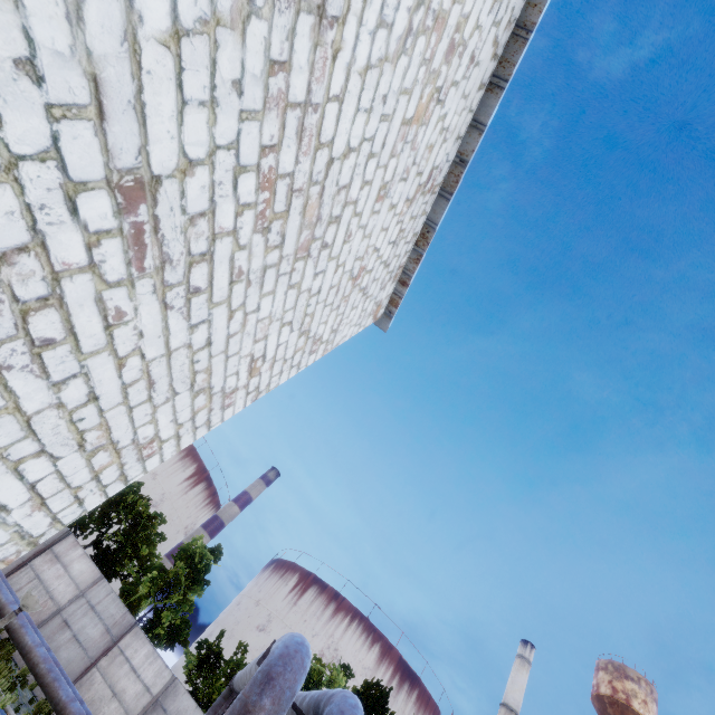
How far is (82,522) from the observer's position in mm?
21047

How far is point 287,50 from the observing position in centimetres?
278

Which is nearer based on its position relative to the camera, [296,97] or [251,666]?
[296,97]

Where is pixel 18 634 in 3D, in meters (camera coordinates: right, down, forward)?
(-12.69, 10.35, 13.38)

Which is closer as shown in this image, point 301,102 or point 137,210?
point 137,210

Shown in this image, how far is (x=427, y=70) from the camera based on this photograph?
14.0ft

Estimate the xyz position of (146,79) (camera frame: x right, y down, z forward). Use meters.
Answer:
(-1.30, -1.71, 2.20)

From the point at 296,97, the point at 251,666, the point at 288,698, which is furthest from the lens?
the point at 251,666

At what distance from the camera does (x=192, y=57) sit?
7.59 ft

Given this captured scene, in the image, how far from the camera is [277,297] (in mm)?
4855

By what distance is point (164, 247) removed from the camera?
303 cm

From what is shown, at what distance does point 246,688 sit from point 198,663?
742 inches

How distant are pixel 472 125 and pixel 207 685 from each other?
27.0 m

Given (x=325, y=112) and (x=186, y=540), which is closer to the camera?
(x=325, y=112)

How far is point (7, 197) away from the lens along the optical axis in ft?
6.69

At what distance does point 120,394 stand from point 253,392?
251 cm

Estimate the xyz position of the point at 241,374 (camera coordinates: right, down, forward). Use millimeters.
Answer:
(-1754, 263, 5422)

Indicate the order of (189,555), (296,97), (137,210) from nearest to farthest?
1. (137,210)
2. (296,97)
3. (189,555)

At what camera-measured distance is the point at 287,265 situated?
15.0 feet

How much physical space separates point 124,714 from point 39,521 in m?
17.9

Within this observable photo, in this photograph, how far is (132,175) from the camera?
8.14ft

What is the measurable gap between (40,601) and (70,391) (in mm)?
20717

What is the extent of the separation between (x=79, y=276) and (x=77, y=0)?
1596 millimetres
